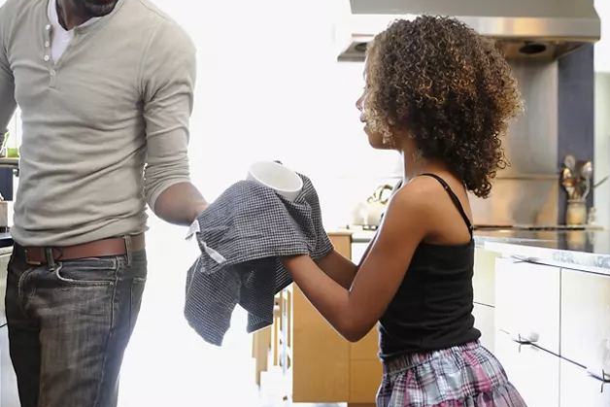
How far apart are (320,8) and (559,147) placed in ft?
11.2

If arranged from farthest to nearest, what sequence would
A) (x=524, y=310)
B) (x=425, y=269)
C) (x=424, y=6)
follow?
(x=424, y=6) → (x=524, y=310) → (x=425, y=269)

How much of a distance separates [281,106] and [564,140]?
14.5 ft

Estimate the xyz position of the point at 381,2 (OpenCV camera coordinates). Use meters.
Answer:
(0.34, -0.90, 4.28)

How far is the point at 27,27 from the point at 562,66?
3.39 m

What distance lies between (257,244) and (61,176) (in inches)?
16.6

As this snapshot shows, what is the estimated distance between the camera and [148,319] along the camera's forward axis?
27.4 ft

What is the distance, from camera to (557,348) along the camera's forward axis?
1.80 metres

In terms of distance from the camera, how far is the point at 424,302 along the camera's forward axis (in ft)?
4.77

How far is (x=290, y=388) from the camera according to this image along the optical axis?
4658mm

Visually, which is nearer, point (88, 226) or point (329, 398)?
point (88, 226)

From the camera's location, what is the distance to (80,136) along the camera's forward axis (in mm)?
1610

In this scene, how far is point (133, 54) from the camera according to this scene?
162cm

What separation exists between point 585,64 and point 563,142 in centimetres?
39

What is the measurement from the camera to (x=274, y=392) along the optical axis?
526cm

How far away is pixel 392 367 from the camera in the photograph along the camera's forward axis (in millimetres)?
1478

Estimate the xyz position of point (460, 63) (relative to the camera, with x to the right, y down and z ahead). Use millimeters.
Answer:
(242, -218, 1496)

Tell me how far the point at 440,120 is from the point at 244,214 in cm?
34

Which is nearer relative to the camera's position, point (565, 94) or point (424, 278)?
point (424, 278)

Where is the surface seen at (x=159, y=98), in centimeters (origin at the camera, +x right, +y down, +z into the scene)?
(-25, -18, 163)

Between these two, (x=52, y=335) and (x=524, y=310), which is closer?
(x=52, y=335)

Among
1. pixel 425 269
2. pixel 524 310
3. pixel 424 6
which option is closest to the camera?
pixel 425 269

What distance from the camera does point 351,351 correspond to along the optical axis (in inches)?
178
